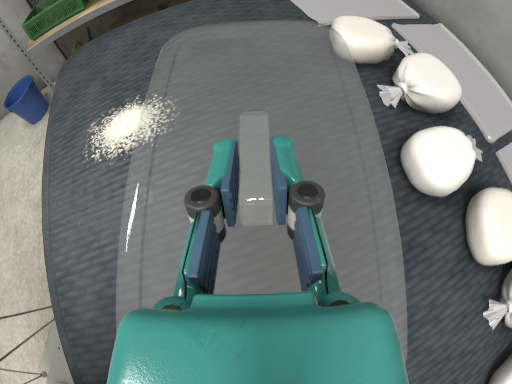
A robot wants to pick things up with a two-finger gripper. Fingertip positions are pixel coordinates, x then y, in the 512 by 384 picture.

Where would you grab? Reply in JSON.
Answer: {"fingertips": [[400, 139], [458, 193]]}

